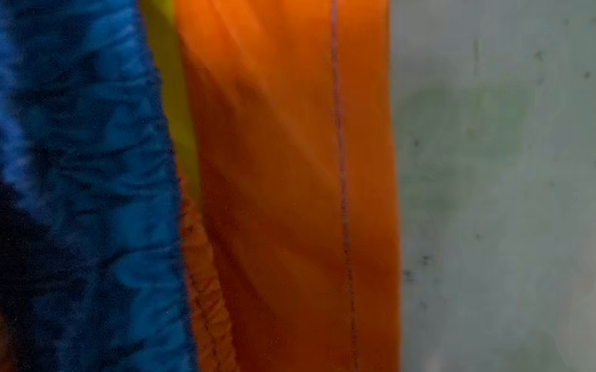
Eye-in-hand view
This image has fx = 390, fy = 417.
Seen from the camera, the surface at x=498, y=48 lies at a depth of 10 centimeters.
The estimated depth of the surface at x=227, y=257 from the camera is 10 centimeters.
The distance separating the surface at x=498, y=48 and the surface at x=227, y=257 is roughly 8 centimeters.
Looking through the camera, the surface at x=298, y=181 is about 9 centimeters away.
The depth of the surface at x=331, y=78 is 9 centimeters.
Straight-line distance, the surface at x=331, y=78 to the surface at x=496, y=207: 5 centimeters.
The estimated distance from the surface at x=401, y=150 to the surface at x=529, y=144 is 3 centimeters.
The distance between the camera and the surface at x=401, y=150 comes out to 10 centimeters.
